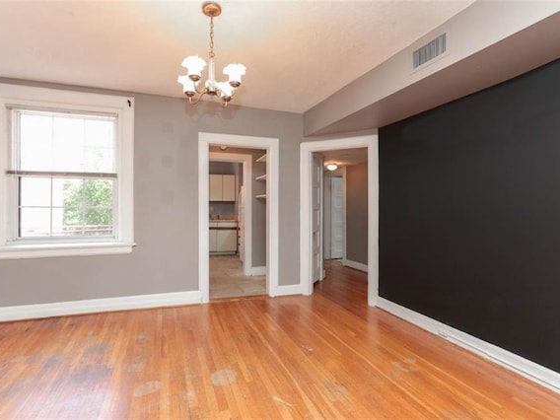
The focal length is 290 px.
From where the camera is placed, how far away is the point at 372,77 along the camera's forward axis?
2825 mm

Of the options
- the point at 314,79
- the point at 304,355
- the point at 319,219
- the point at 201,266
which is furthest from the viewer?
the point at 319,219

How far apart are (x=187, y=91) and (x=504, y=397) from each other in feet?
9.78

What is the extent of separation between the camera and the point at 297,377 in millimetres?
2158

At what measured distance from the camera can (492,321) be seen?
244cm

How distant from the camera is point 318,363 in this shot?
7.73ft

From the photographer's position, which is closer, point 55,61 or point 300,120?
point 55,61

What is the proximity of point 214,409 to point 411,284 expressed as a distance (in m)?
2.41

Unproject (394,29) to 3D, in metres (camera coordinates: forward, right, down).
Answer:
(2.20, 0.85, -1.35)

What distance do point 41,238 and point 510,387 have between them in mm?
4546

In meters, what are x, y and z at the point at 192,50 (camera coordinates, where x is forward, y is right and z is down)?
(2.52, -0.75, -1.37)

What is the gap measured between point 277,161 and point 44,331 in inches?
126

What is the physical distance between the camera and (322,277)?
17.2 feet

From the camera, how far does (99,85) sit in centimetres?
326

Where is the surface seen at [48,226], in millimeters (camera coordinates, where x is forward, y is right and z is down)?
(3310, -2619, 184)

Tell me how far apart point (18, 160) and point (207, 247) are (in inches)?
89.1

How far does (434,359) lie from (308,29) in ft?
9.22

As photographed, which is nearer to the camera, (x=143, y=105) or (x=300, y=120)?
(x=143, y=105)

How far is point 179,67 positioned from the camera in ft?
9.35

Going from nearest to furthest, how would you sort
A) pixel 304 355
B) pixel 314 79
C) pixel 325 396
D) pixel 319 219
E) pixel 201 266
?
pixel 325 396 < pixel 304 355 < pixel 314 79 < pixel 201 266 < pixel 319 219

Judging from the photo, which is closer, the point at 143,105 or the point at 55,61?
the point at 55,61

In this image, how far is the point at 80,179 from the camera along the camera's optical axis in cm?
338

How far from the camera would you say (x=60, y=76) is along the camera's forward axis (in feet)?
9.90
